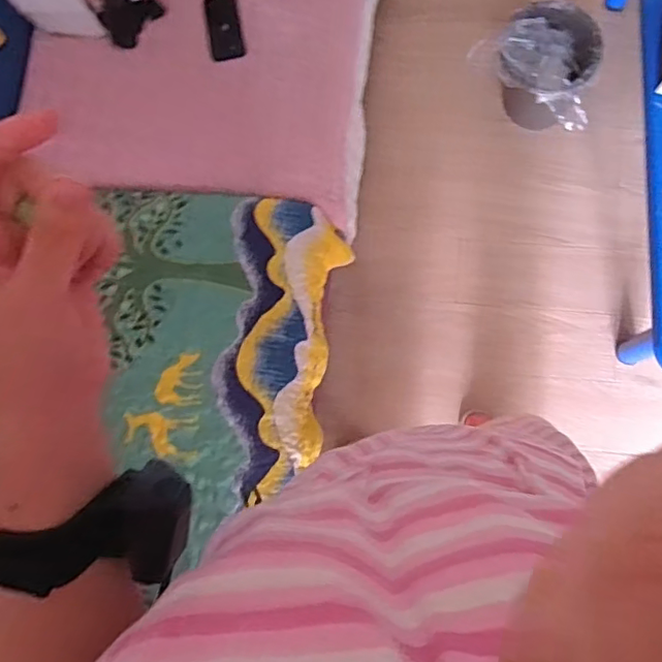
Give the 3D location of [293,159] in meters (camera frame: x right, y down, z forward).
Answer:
(-0.069, -0.353, 1.201)

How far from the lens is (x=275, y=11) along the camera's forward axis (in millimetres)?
1180

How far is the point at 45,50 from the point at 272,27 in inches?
16.78

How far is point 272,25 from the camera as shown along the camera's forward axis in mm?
1179

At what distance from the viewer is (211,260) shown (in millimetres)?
1140

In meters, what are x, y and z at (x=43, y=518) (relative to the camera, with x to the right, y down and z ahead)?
(-0.137, 0.091, 0.324)

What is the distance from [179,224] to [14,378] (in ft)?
2.953

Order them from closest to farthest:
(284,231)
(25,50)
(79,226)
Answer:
(79,226), (284,231), (25,50)

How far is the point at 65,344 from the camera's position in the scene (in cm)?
28.6

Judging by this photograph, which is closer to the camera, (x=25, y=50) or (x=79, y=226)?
(x=79, y=226)

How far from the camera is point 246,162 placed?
1191 mm

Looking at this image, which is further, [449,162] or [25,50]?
[449,162]

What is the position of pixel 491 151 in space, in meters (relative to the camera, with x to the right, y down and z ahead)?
(0.418, -0.473, 1.445)

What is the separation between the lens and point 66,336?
0.935ft

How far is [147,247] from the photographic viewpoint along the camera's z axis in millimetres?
1163

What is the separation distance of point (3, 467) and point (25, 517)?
0.111 ft

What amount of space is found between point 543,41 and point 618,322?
681 millimetres

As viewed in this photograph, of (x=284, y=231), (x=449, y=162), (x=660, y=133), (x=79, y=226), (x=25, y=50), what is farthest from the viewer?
(x=449, y=162)

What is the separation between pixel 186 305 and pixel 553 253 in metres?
0.838

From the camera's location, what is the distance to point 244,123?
118.7cm

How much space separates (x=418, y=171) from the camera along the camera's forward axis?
1.394 meters

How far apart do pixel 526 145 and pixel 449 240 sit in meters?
0.364
